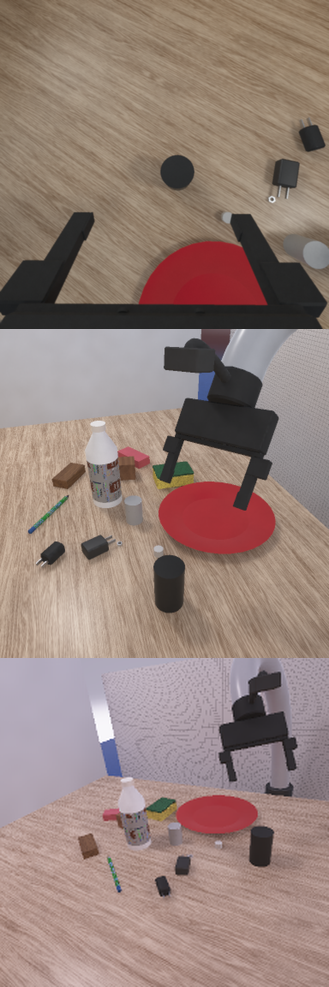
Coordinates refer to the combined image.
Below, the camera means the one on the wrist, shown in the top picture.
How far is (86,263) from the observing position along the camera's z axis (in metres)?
0.336

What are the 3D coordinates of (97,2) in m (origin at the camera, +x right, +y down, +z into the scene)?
(-0.146, -0.352, 0.424)

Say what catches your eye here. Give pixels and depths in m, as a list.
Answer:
- charger (286, 175): 0.312 m
- plate (204, 277): 0.314 m
- cap (226, 217): 0.317 m
- cylinder (177, 172): 0.270 m
- nut (269, 199): 0.325 m
- plug (311, 136): 0.319 m

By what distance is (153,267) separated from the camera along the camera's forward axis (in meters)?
0.327

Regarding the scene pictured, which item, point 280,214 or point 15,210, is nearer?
point 280,214

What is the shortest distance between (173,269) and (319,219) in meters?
0.251

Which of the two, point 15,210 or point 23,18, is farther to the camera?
point 23,18

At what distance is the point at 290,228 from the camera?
32.0cm

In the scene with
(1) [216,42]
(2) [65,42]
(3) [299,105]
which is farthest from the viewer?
(2) [65,42]

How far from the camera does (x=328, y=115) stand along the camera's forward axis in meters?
0.346

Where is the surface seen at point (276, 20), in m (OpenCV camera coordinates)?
(0.220, -0.283, 0.384)

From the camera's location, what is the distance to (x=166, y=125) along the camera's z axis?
0.366 meters

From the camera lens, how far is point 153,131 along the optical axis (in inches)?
14.41

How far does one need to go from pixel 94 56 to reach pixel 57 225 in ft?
1.108

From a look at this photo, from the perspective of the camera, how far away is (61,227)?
349mm

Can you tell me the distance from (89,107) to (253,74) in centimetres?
32.0

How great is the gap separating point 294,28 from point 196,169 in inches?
13.19

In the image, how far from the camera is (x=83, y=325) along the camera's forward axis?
0.080 metres
